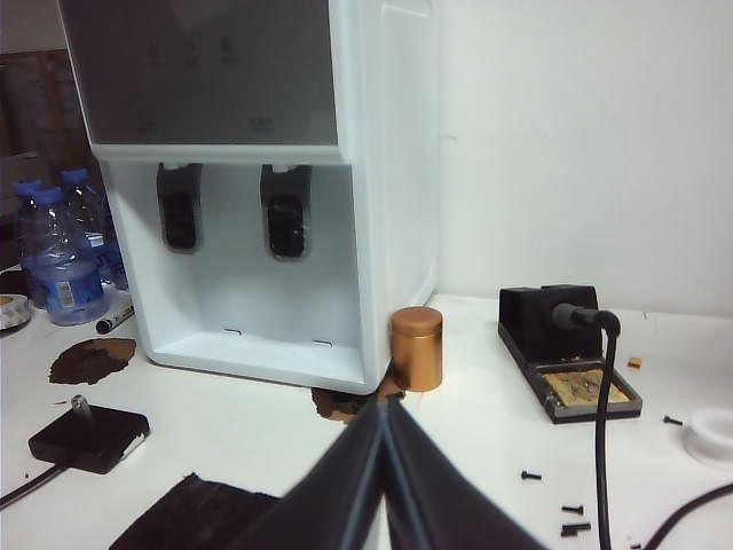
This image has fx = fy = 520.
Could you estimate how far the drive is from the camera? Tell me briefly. Its depth is about 40.6 centimetres.
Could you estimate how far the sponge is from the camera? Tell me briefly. Its depth is about 44.0 centimetres.
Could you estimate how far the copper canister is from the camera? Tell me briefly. Its depth is about 45.2 centimetres.
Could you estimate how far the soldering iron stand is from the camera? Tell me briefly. Its depth is about 47.8 centimetres.
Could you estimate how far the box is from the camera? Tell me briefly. Its depth is about 39.6 centimetres.
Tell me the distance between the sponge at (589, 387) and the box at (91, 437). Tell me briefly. The distance is about 39.9 centimetres.
